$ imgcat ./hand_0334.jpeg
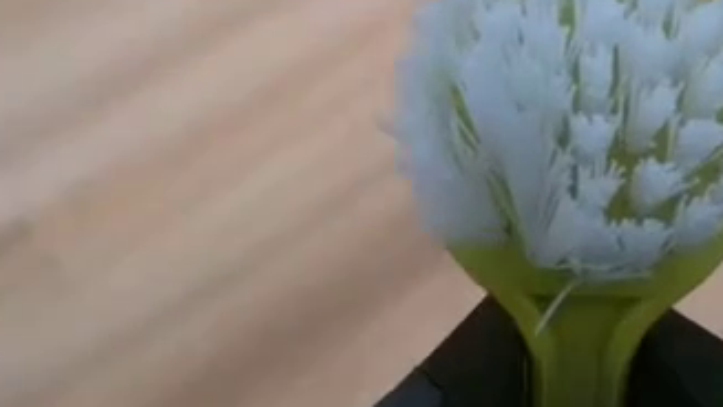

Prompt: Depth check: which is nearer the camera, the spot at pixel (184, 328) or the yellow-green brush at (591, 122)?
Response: the yellow-green brush at (591, 122)

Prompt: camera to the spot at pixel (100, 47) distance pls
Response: 33.8 centimetres

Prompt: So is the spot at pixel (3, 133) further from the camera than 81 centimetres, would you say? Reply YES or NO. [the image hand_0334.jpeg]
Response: NO

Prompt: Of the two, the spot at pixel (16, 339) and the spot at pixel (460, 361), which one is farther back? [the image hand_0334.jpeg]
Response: the spot at pixel (16, 339)

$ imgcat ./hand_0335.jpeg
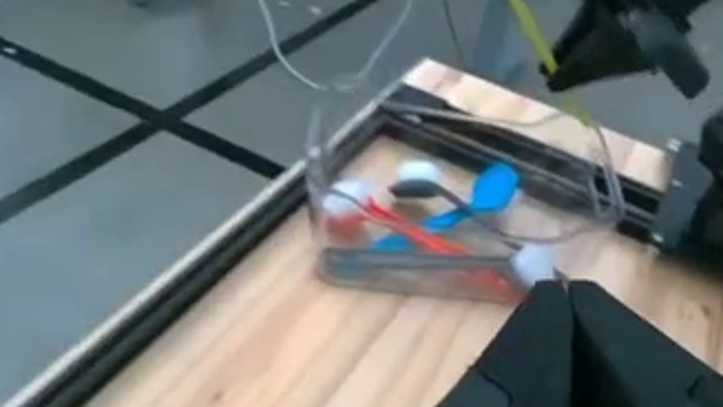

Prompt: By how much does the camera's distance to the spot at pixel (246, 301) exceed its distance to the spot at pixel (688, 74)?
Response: 18.4 centimetres

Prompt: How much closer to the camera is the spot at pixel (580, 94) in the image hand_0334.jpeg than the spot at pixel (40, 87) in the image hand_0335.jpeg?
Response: 220.1 centimetres

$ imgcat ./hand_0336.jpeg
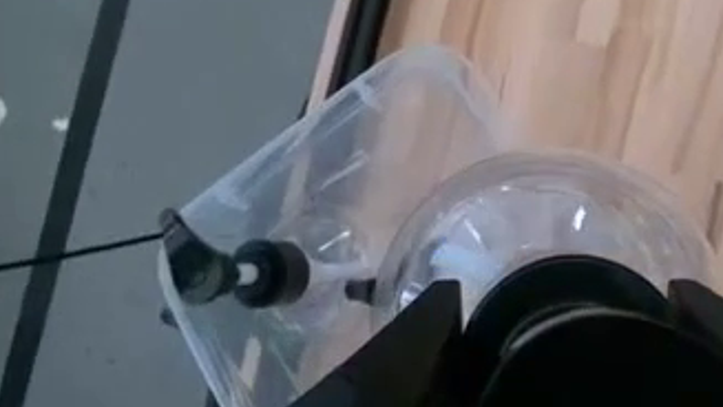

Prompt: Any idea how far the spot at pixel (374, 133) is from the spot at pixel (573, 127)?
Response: 14.4 centimetres

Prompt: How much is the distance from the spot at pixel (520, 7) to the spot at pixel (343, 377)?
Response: 42.7 centimetres

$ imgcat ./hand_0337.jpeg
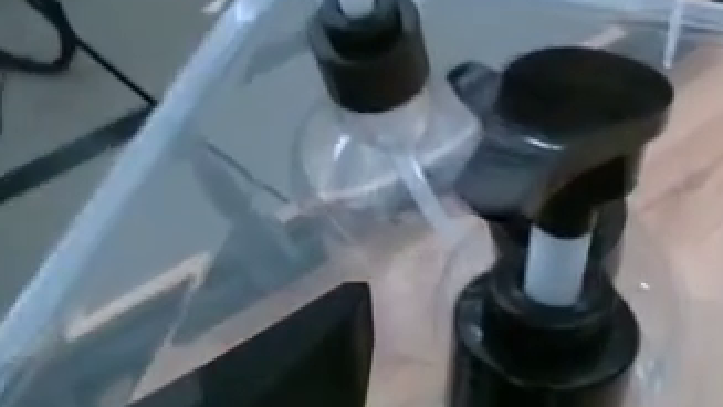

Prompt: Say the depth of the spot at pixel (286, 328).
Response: 9.1 centimetres

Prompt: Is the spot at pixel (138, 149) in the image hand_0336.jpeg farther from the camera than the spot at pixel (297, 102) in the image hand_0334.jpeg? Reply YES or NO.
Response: YES

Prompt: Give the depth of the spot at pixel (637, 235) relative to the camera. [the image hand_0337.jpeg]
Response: 32.3 centimetres

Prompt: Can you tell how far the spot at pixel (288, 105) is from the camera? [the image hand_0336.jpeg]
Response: 150.2 centimetres

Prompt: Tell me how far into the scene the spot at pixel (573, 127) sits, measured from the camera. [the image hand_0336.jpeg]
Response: 44.1 centimetres

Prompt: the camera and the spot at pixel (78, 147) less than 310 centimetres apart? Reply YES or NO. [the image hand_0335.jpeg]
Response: YES

